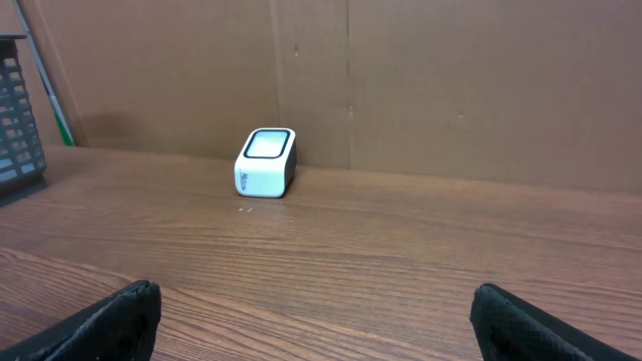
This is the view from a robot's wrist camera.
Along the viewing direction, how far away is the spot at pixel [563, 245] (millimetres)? 404 mm
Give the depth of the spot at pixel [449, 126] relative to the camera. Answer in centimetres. 56.4 cm
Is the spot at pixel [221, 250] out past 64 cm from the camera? No
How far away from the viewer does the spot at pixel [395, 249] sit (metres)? 0.415 m
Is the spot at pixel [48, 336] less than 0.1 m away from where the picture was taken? Yes
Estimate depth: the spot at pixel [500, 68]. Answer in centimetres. 50.3 cm
